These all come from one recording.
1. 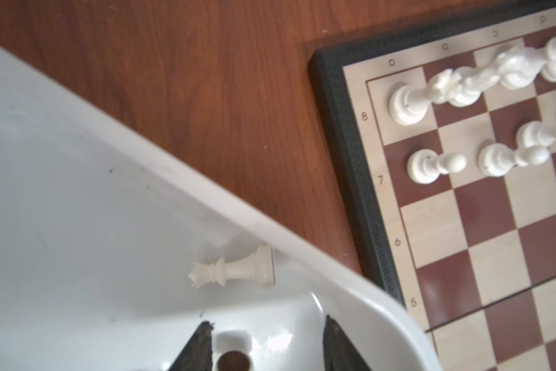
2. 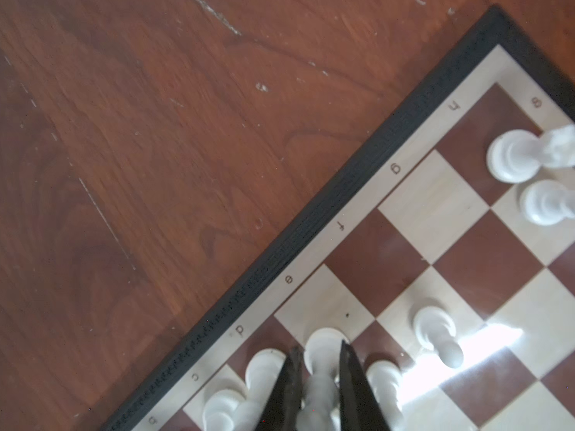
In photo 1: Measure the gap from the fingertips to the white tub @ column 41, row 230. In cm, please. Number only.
12.1

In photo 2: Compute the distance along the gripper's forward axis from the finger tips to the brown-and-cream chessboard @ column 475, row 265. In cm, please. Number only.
2.5

